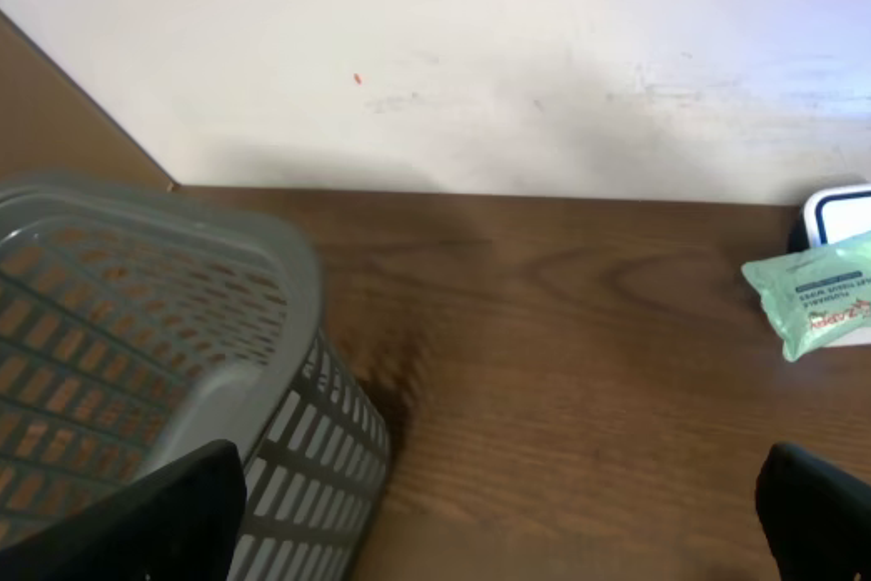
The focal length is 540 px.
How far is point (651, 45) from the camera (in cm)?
44.0
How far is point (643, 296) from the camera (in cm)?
54.5
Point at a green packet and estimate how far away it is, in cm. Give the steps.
Position in the image: (816, 286)
Edge pixels: (836, 242), (864, 326)
Size in the image = sqrt((864 - 836)^2 + (326 - 242)^2) = 89 px
Actual size: about 6.8 cm
Distance from the camera = focal length * actual size / size in the image = 540 * 6.8 / 89 = 41.3 cm
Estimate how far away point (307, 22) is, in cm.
48.5
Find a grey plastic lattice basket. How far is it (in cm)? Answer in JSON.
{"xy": [146, 349], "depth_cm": 47.9}
